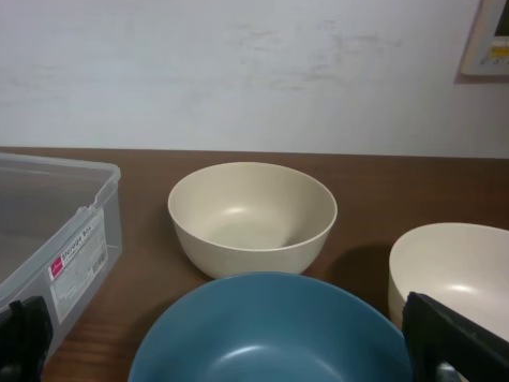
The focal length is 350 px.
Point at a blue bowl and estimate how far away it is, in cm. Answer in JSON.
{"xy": [271, 327], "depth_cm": 26.4}
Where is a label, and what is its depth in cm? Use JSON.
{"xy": [74, 268], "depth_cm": 26.8}
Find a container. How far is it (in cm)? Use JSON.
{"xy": [26, 208], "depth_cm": 37.9}
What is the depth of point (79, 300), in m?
0.288
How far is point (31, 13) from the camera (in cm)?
54.5
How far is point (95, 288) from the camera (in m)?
0.318
